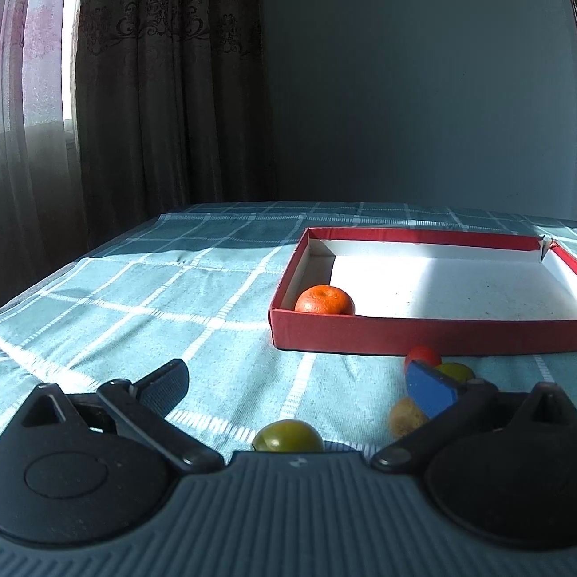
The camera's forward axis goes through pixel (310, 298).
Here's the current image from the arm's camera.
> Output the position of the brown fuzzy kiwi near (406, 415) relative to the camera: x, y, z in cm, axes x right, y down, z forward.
(5.5, 6.7, 15.1)
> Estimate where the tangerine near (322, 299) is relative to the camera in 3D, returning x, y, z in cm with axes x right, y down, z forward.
(1.8, 1.3, 23.7)
